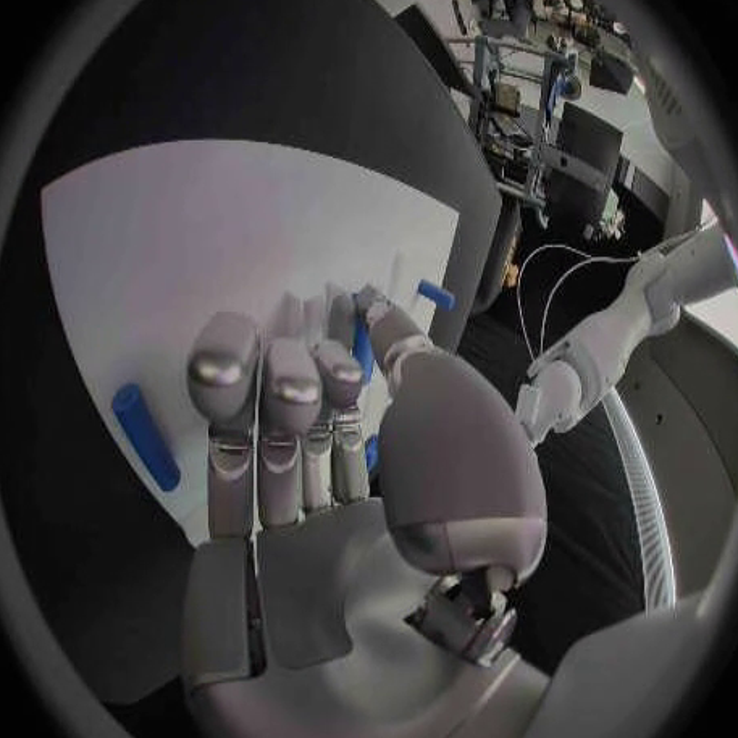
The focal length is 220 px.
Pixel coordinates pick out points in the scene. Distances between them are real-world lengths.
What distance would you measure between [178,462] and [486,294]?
1.511 metres

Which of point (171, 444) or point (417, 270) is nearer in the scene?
point (171, 444)

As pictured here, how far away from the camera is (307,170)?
95 mm

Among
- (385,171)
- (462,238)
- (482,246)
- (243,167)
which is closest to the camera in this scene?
(243,167)

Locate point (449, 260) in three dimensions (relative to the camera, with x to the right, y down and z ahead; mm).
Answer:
(129, -139, 319)

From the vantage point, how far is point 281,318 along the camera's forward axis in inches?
4.86

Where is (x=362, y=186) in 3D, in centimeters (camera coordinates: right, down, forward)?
(-0.4, -9.8, 12.7)

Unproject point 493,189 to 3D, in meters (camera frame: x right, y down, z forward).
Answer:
(0.277, -0.321, 0.378)

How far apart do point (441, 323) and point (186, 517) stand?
1.483 ft

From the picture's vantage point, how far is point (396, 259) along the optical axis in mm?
190

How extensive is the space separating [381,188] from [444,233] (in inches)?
5.88

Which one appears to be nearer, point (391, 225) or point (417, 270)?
point (391, 225)

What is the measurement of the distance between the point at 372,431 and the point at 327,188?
27.6 cm

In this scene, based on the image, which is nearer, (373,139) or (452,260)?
(373,139)

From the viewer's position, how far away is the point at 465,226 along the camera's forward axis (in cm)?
32.1

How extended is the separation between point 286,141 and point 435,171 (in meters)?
0.173

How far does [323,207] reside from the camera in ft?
0.369

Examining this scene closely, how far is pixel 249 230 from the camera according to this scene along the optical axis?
8.6cm

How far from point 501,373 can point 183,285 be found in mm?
2029

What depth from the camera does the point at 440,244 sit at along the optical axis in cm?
25.5

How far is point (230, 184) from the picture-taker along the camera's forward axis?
7.0 cm

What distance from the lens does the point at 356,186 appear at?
0.123 metres

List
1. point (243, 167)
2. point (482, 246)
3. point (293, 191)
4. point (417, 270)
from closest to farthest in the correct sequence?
point (243, 167)
point (293, 191)
point (417, 270)
point (482, 246)
